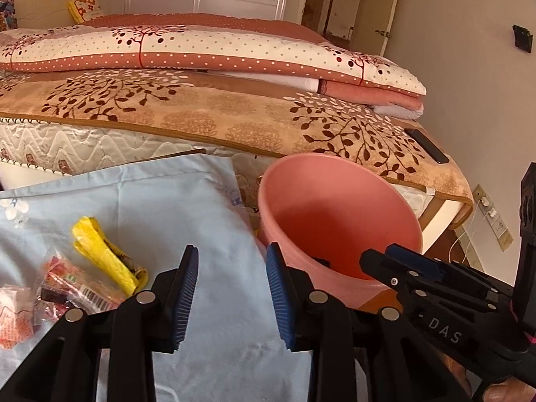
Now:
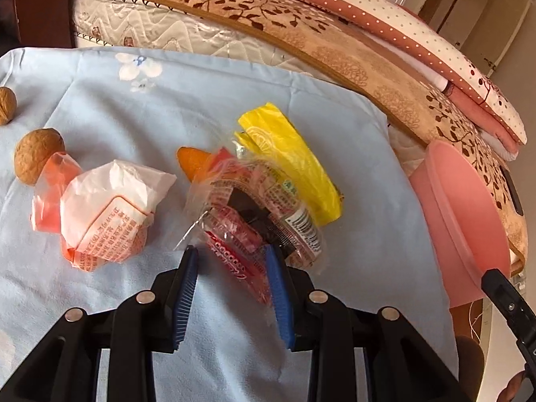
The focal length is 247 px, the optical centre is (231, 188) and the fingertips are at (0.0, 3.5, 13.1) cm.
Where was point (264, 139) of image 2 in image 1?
[84, 244]
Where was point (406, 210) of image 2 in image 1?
[237, 252]
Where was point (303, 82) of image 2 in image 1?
[131, 171]
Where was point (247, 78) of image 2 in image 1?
[84, 190]
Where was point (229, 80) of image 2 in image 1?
[71, 198]
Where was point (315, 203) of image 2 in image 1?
[123, 280]
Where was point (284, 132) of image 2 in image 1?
[92, 236]
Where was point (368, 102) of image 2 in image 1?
[202, 158]
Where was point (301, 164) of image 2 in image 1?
[103, 258]
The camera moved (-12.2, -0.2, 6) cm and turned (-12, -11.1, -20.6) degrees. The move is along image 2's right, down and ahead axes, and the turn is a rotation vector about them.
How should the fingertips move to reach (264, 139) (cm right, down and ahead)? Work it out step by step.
Match in image 1: (84, 244)
Lens distortion: too large to triangulate
Depth: about 16.4 cm
Right of the camera = (x - centre x) * depth / focal length = (264 - 231) * 16.4 / 247 = 2.2 cm
Down from the camera = (y - centre y) * depth / focal length = (139 - 188) * 16.4 / 247 = -3.3 cm
Offset = (right, down, depth) - fingertips = (2.2, -3.3, 16.4) - (0.0, 3.5, 13.1) = (2.2, -6.8, 3.3) cm
If I closed now, would that point be between the fingertips? no
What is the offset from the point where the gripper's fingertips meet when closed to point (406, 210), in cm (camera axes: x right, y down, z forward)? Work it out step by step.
Match in image 1: (237, 252)
Lens distortion: too large to triangulate
Depth: about 18.4 cm
Right of the camera: about 16.1 cm
Down from the camera: about 2.1 cm
Offset = (right, down, depth) - fingertips = (16.1, 2.1, 18.4) - (0.0, 3.5, 13.1) = (16.1, -1.4, 5.3) cm
If I closed now, would that point be between the fingertips? no
